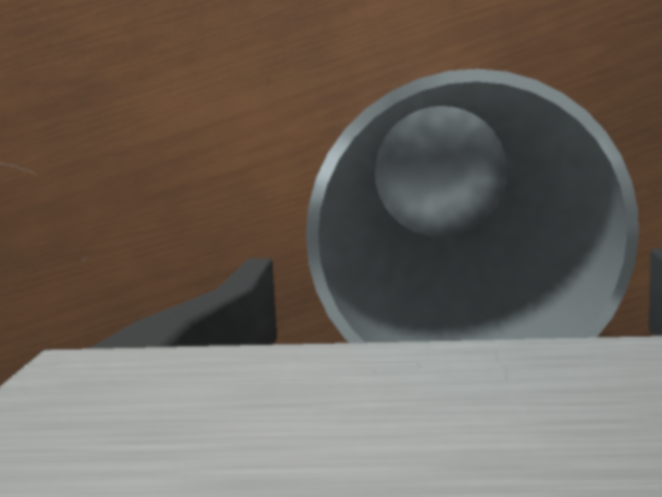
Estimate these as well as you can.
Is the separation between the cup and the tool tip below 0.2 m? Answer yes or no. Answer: yes
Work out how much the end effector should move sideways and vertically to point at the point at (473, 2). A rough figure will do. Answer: right 0.01 m, up 0.08 m
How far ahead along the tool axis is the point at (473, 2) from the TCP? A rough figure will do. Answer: 0.11 m
